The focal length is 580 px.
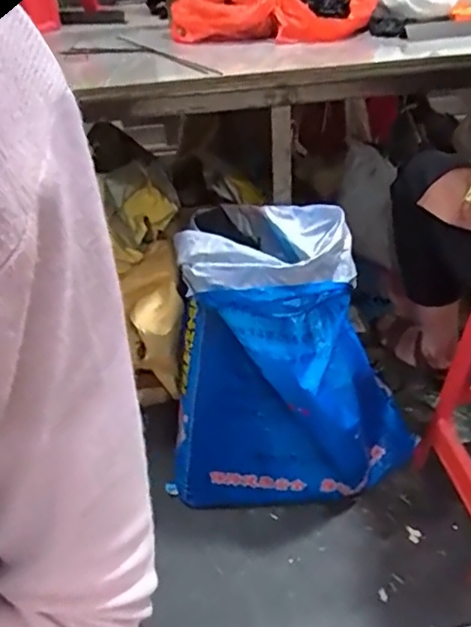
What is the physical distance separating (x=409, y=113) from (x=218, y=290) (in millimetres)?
707

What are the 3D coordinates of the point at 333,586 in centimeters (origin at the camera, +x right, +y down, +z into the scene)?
(16.9, 47.0, 100.9)

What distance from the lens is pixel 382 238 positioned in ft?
4.718

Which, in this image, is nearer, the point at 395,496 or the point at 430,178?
the point at 430,178

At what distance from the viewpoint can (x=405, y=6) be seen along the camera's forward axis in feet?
3.909

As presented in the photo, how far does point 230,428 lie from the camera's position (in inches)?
43.47

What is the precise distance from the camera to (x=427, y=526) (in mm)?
1076

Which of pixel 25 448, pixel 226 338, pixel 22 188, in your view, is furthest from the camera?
pixel 226 338

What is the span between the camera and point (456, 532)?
1.054 m

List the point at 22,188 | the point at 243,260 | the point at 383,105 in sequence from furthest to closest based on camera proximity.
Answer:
the point at 383,105, the point at 243,260, the point at 22,188

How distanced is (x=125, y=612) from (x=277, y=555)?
826mm

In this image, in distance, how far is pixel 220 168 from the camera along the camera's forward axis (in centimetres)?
187.1

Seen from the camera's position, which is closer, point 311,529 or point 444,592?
point 444,592

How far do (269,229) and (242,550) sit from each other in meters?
0.597

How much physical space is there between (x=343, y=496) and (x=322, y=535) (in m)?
0.086

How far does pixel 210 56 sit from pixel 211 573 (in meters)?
1.024

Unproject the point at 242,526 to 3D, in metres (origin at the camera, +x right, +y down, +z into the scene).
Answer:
(0.014, 0.411, 1.131)

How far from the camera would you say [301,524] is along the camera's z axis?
3.630 ft

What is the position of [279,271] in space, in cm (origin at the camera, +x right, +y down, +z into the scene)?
(7.0, -6.7, 92.2)

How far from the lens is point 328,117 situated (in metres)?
1.862

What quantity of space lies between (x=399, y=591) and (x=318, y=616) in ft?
0.490

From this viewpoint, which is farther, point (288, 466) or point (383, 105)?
point (383, 105)

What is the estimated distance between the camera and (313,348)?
0.974 meters
